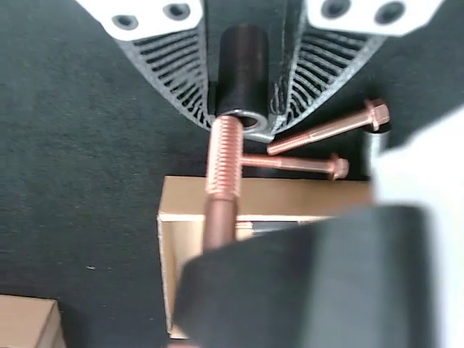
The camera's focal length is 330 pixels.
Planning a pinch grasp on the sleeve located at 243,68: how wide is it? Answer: About 0.019 metres
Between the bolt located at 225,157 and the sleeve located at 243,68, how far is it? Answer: About 0.035 metres
